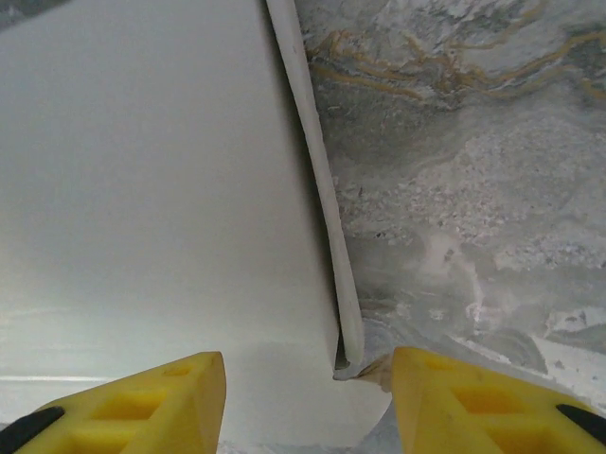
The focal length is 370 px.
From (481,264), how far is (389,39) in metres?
0.086

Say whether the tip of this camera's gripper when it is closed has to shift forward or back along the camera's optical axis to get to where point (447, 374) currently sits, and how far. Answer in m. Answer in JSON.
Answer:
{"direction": "back", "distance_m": 0.018}

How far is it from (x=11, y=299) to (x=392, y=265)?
0.191m

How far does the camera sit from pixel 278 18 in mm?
124

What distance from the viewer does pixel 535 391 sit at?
0.221ft

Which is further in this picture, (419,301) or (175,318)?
(175,318)

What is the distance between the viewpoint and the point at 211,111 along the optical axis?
5.48 inches

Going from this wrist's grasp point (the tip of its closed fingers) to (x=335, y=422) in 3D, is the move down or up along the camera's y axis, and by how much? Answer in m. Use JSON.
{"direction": "down", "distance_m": 0.053}

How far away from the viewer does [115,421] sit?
0.061 m

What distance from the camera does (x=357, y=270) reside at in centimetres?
14.9

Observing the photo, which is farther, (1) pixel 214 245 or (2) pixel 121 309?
(2) pixel 121 309

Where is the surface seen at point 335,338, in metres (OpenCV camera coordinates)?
(0.013, 0.046, 0.154)

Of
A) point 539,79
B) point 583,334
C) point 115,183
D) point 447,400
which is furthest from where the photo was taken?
point 115,183

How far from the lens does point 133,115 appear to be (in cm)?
14.7

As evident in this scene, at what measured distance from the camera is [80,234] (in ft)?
0.551

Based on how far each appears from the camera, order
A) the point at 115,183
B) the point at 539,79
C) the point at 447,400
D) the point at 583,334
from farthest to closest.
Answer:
the point at 115,183 → the point at 583,334 → the point at 539,79 → the point at 447,400

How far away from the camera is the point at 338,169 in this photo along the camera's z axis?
13.8 cm

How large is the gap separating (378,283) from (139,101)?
119mm

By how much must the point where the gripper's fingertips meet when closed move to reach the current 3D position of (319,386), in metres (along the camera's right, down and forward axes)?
(0.006, 0.034, 0.069)

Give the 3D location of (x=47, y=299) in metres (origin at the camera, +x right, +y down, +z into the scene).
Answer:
(-0.128, 0.036, 0.183)

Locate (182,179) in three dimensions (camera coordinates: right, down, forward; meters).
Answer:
(-0.049, -0.020, 0.149)

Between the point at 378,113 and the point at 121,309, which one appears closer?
the point at 378,113

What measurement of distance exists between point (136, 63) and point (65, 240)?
0.089 m

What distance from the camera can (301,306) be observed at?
15.3 centimetres

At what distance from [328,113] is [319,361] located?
10.2cm

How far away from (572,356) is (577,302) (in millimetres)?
23

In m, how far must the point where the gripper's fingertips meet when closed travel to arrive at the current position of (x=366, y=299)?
0.063
